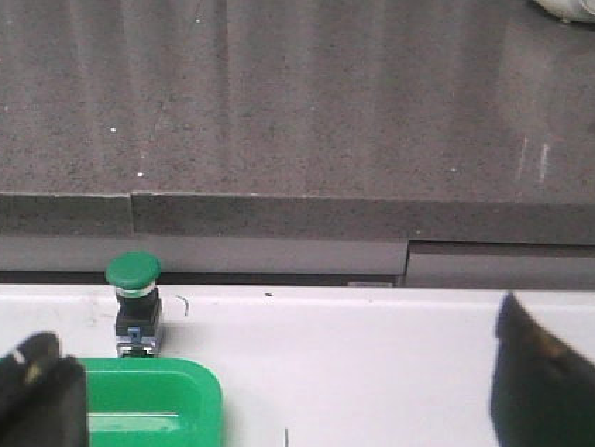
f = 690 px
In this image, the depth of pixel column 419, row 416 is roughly 49.1 centimeters.
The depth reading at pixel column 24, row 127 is 62.6 centimeters.
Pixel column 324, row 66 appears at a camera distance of 77.9 centimeters.
